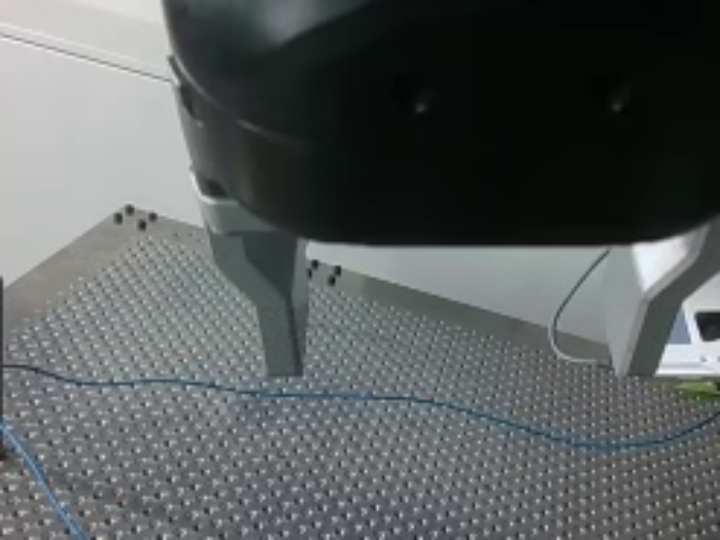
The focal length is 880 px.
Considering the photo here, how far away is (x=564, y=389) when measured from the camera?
3.073ft

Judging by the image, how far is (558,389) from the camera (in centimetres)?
93.5

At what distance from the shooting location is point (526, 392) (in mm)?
918

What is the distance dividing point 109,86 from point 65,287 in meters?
0.731

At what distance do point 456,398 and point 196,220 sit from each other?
0.879 metres

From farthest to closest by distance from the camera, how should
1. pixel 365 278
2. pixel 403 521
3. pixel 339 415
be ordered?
pixel 365 278 > pixel 339 415 > pixel 403 521

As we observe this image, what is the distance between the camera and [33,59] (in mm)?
1576

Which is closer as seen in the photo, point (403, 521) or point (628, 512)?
point (403, 521)

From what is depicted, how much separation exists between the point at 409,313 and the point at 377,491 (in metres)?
0.319

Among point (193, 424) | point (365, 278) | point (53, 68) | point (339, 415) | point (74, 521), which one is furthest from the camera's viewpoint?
point (53, 68)

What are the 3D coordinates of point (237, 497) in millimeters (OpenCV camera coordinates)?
(-96, 179, 695)

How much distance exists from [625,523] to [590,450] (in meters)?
0.101

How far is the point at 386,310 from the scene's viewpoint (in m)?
1.012

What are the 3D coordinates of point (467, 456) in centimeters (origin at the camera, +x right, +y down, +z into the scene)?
(9.8, 17.1, 79.9)

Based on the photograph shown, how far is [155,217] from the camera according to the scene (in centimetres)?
110.8

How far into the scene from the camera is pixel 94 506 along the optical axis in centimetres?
65.9

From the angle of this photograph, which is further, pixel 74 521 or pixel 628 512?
pixel 628 512

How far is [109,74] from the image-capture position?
1552mm

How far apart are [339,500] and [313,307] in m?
0.311

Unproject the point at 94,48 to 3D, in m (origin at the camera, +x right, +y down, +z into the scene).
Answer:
(-0.452, -0.377, 1.557)

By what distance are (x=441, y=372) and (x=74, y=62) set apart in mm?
973

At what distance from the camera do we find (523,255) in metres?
1.479

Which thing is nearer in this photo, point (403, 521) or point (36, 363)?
point (403, 521)
